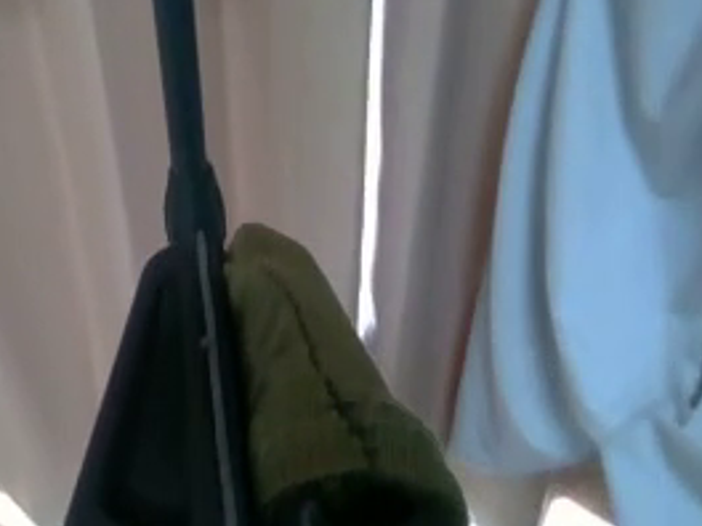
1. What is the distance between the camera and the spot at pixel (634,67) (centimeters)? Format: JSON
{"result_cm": 61.2}
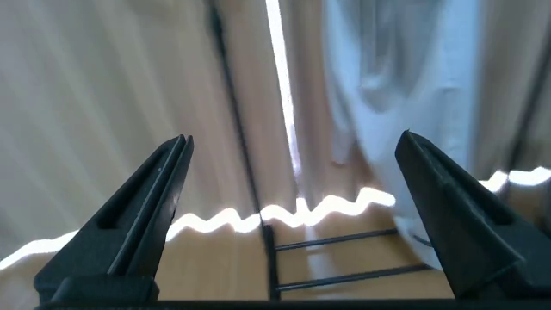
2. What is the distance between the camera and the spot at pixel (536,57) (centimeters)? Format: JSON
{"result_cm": 80.8}
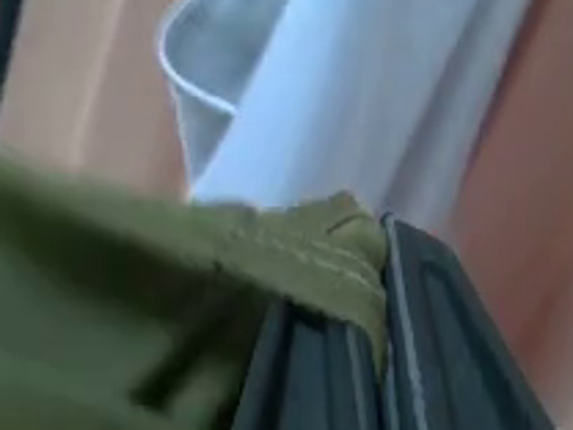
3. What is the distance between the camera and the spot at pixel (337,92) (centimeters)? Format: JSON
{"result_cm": 35.4}
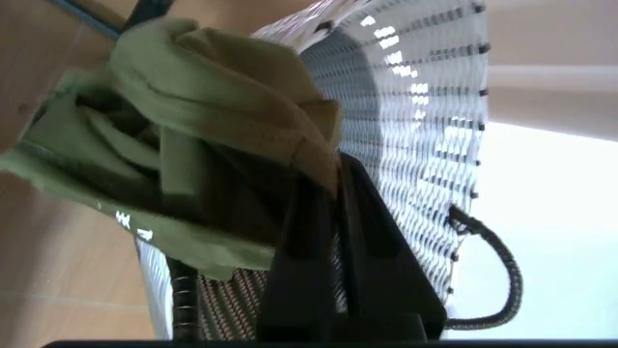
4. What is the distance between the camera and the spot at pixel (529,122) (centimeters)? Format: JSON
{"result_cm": 70.2}
